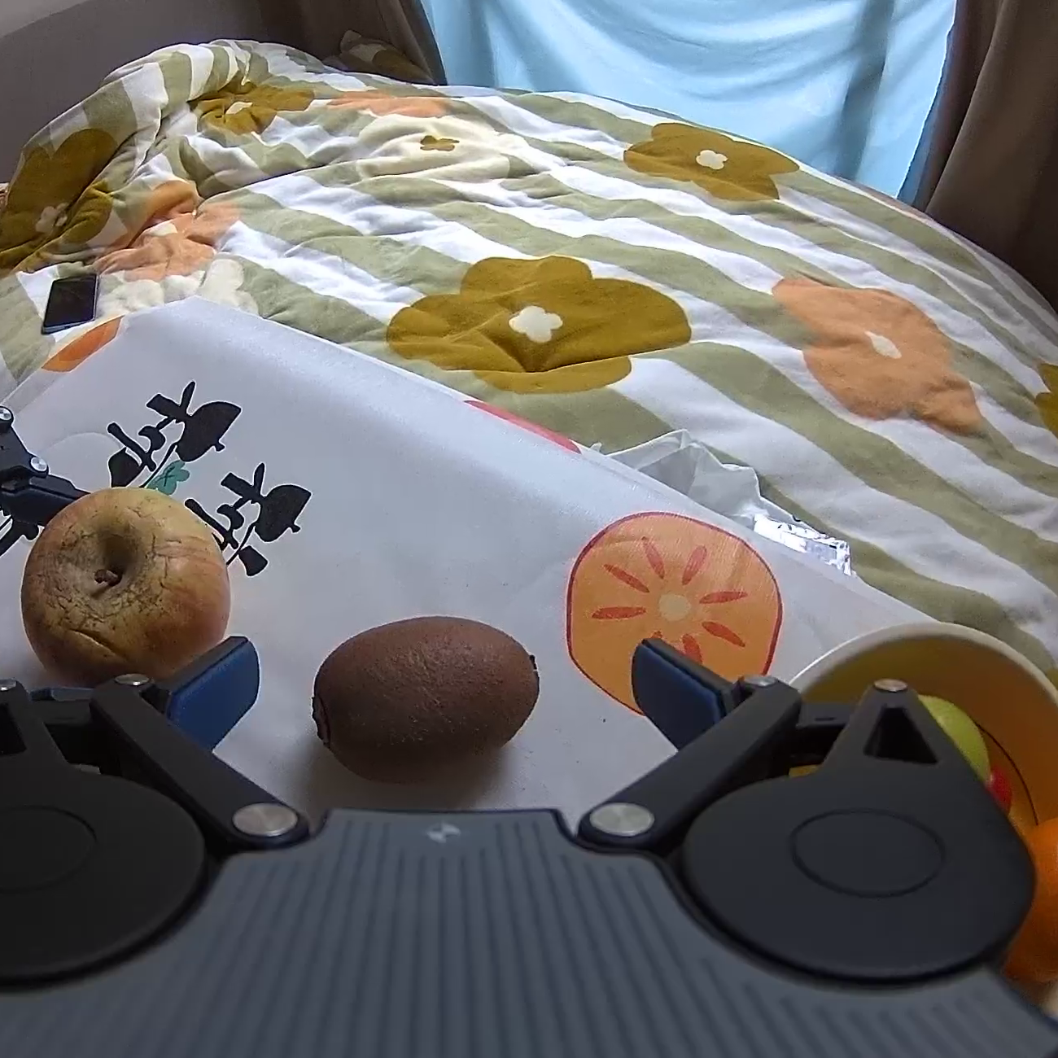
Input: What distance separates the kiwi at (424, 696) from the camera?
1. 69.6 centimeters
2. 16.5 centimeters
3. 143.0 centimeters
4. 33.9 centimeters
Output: 2. 16.5 centimeters
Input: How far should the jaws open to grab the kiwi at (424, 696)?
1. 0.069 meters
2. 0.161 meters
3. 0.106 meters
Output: 1. 0.069 meters
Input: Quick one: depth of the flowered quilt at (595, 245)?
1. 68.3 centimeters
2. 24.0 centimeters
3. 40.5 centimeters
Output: 1. 68.3 centimeters
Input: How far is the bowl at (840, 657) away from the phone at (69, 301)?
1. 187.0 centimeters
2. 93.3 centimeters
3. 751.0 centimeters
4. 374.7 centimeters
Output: 2. 93.3 centimeters
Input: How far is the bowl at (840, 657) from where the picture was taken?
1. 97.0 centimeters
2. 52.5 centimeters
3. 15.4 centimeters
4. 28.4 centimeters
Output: 3. 15.4 centimeters
